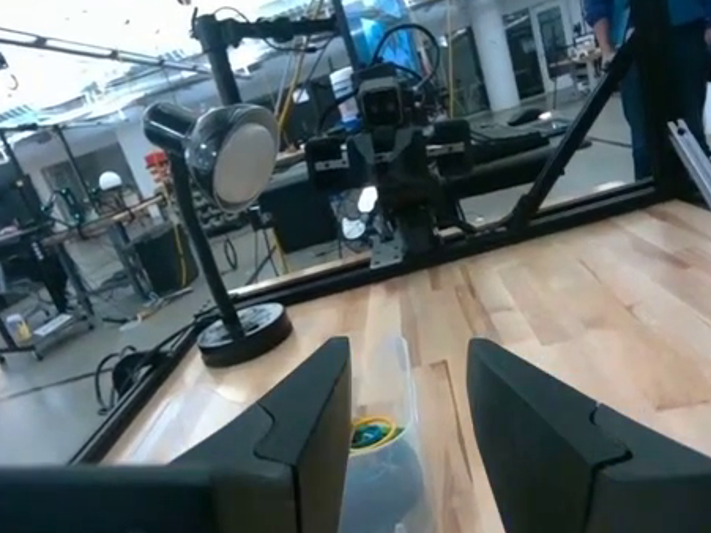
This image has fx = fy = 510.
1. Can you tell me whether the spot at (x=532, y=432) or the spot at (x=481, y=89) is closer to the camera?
The spot at (x=532, y=432).
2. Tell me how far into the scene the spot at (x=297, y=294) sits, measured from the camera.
About 59 centimeters.
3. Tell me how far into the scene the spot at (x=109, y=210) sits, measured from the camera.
About 380 centimeters.
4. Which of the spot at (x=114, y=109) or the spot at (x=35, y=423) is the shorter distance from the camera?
The spot at (x=35, y=423).
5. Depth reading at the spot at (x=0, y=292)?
About 343 centimeters.
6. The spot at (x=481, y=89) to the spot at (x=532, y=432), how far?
About 343 centimeters.
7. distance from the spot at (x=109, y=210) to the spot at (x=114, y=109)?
About 73 centimeters.
